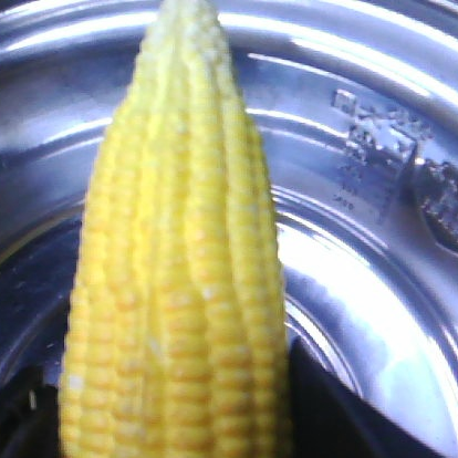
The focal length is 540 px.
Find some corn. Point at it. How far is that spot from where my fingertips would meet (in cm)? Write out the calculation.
Where the fingertips would meet: pixel (170, 402), depth ~ 11.7 cm
Corn: pixel (176, 423), depth ~ 8.5 cm
Forward = object depth - fingertip depth = 8.5 - 11.7 = -3.2 cm
Right of the fingertips ~ 0.0 cm
Down from the fingertips ~ -0.5 cm
Distance = sqrt(forward**2 + right**2 + down**2) = sqrt((-3.2)**2 + 0.0**2 + (-0.5)**2) = 3.2 cm
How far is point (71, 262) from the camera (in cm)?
19.7
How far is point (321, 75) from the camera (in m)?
0.150
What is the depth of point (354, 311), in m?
0.178
